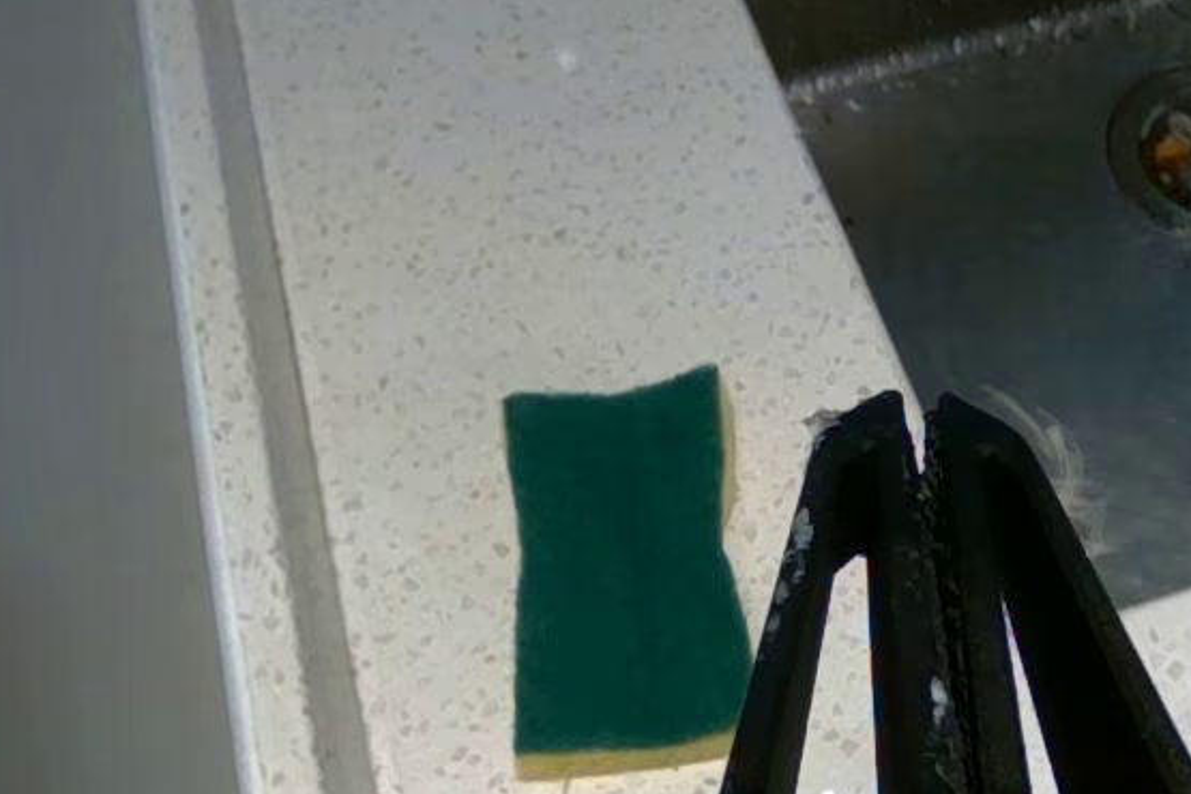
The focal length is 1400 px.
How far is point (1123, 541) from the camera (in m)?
0.60
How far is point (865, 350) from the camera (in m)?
0.37
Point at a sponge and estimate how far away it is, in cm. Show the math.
Location: (623, 574)
Edge pixels: (519, 583), (730, 564)
Span in the image = √((730 − 519)² + (583 − 564)²) = 212 px
Real span ≈ 5.3 cm
Distance = focal length × real span / span in the image = 1400 × 5.3 / 212 = 35.0 cm
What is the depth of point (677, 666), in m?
0.32
